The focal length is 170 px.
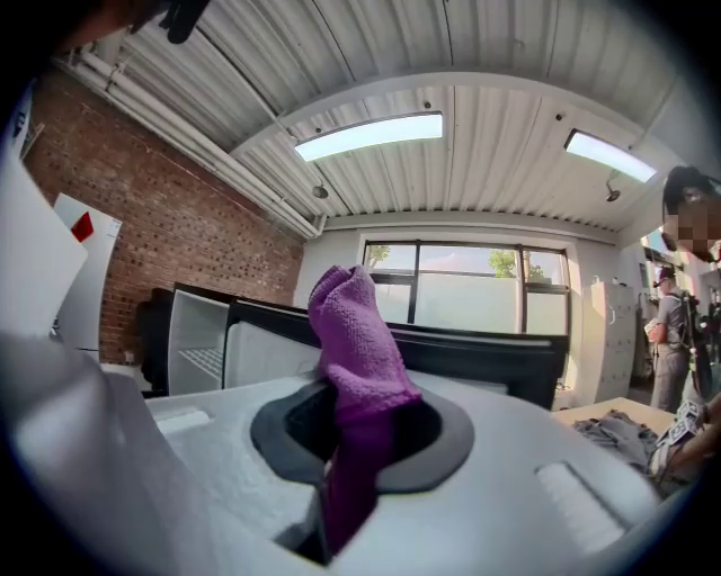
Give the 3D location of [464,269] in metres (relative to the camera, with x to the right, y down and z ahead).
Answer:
(1.557, -0.231, 2.378)

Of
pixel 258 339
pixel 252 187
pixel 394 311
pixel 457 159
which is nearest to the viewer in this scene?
pixel 258 339

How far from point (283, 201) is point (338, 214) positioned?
1.031 metres

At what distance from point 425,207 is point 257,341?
8.594ft

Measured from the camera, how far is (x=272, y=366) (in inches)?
7.08

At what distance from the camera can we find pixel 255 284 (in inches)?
85.54

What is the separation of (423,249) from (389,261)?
588 mm

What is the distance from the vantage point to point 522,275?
2.015m

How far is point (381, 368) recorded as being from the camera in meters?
0.078

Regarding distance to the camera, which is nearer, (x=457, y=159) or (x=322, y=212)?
(x=457, y=159)

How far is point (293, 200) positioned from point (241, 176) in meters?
1.039

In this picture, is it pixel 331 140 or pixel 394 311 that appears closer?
pixel 331 140

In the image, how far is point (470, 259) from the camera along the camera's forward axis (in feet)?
7.788

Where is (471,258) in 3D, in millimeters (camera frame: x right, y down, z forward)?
(1684, -409, 2372)

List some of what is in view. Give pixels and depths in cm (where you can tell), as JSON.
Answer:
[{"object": "fridge", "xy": [198, 336]}, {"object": "cloth", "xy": [354, 336], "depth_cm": 8.9}]

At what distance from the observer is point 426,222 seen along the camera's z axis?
231.4 centimetres

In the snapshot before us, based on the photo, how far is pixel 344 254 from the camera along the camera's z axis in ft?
9.230

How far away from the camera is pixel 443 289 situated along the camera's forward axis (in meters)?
2.429
